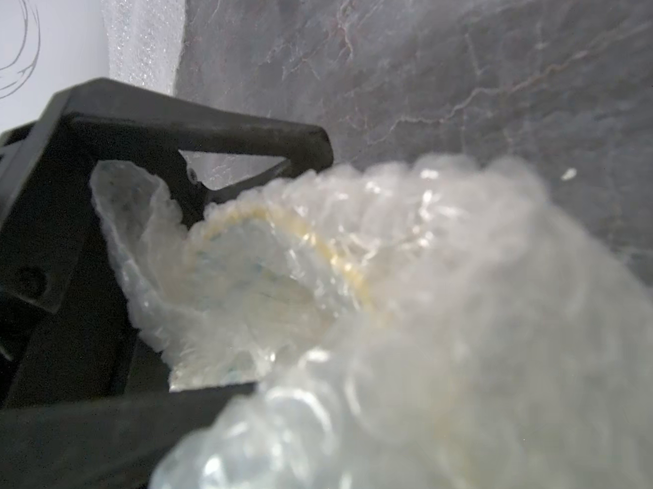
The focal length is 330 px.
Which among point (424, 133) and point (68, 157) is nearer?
point (68, 157)

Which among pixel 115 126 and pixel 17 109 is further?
pixel 17 109

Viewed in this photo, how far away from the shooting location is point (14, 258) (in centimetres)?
7.3

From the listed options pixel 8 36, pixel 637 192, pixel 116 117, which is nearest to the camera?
pixel 637 192

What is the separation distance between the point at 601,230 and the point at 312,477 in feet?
0.27

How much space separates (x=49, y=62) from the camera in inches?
20.98

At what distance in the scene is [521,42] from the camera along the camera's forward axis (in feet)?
0.29

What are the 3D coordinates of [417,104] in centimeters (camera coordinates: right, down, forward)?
(3.1, -4.4, 11.4)

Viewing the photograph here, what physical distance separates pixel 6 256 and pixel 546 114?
129mm

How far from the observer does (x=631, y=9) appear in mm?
73

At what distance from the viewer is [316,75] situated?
153mm

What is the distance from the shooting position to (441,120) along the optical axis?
0.11 metres

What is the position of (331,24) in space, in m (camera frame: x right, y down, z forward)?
(0.002, -0.086, 0.143)

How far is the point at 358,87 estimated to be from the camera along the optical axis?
0.437 feet

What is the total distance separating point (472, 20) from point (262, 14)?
0.414 ft

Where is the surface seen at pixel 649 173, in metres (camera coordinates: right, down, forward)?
(0.069, -0.014, 0.071)

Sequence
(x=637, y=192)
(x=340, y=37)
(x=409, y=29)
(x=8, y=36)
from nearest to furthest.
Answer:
(x=637, y=192) < (x=409, y=29) < (x=340, y=37) < (x=8, y=36)

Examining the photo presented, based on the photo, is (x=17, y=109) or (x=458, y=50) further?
(x=17, y=109)

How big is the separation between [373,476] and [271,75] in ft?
0.58

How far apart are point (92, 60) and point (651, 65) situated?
71.5 centimetres

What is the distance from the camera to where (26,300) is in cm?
7.3

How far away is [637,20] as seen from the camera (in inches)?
2.83
